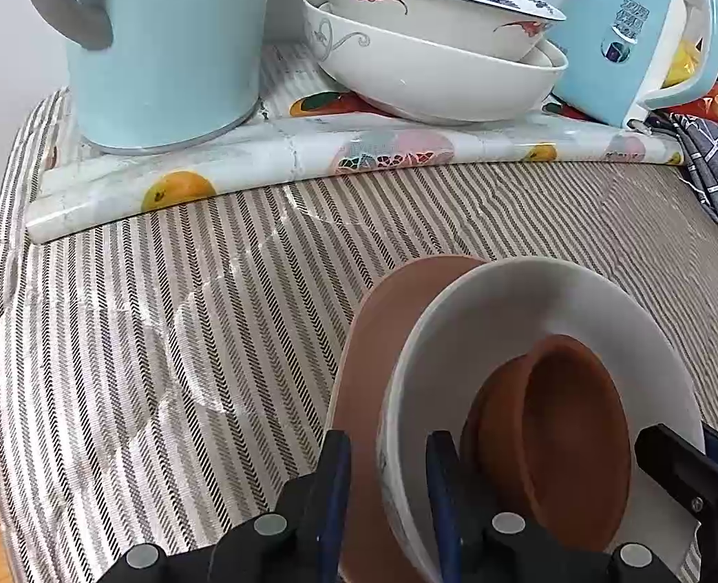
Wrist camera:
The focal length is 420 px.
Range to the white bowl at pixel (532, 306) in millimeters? ~135 mm
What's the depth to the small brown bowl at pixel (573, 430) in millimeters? ~125 mm
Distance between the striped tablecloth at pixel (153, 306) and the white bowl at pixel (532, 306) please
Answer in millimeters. ~157 mm
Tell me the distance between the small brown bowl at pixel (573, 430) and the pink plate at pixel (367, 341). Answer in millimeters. ~78 mm
